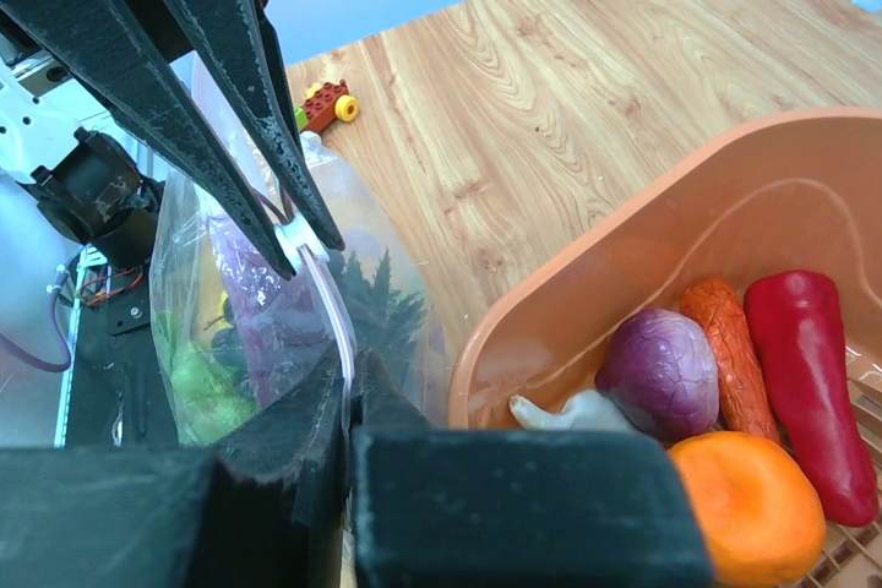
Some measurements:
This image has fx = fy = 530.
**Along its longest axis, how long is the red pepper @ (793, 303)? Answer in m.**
Looks like 0.136 m.

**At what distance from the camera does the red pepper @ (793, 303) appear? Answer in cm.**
Close to 30.3 cm.

